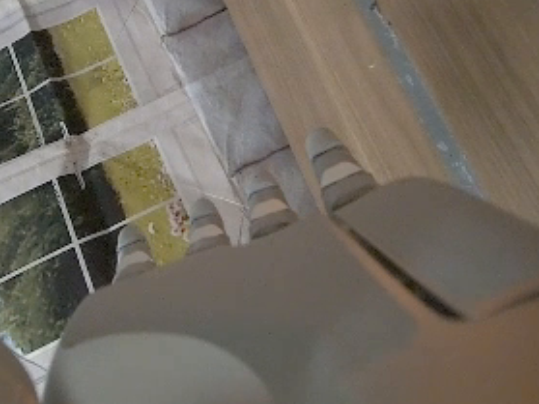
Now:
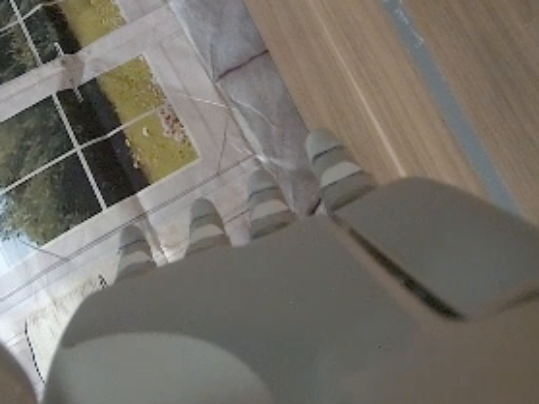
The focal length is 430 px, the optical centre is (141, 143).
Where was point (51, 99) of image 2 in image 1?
[51, 185]
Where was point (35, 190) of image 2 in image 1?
[25, 287]
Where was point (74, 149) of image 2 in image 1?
[71, 244]
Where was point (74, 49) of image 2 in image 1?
[80, 130]
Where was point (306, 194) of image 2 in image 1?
hidden
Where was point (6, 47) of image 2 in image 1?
[9, 122]
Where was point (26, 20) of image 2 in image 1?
[32, 95]
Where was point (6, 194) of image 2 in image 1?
out of view
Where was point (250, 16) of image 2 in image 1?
[271, 107]
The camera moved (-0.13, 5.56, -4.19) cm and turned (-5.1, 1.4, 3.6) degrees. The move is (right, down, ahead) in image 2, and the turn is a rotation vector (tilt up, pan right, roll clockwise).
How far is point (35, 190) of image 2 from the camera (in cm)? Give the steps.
In image 1: (25, 287)
Lens distortion: small, but non-square pixels can throw off triangulation
Estimated depth ≈ 49.6 cm
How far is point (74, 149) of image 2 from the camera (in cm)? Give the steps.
In image 1: (71, 244)
Lens distortion: small, but non-square pixels can throw off triangulation
Estimated depth ≈ 50.4 cm
